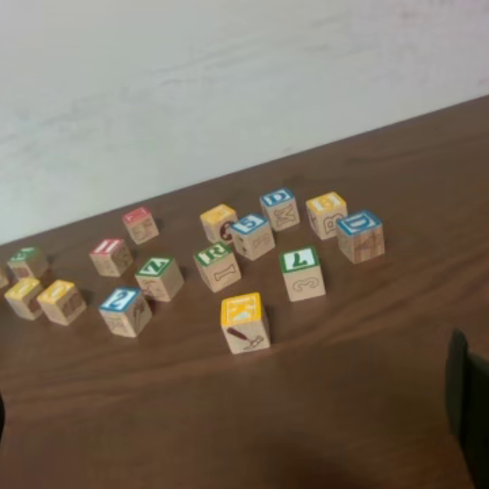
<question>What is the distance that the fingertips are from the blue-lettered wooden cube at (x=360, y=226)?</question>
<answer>30.7 centimeters</answer>
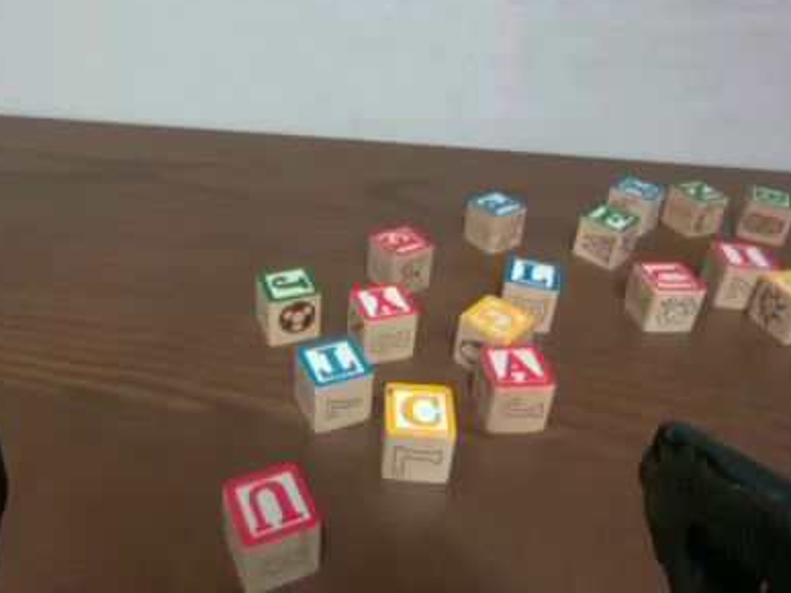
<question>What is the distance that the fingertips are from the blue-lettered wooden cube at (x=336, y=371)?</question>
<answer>21.8 centimeters</answer>
